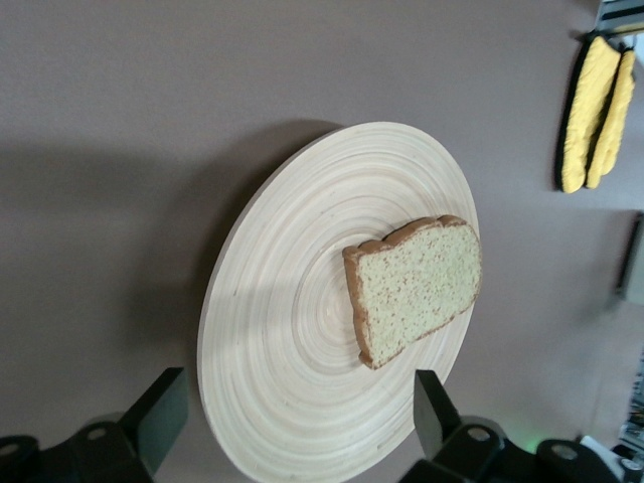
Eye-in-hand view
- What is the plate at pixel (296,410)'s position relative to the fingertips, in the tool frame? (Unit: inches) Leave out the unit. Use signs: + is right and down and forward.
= (-0.5, 3.3, 5.6)
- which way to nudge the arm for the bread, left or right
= right
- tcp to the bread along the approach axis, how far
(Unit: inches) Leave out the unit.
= 7.5
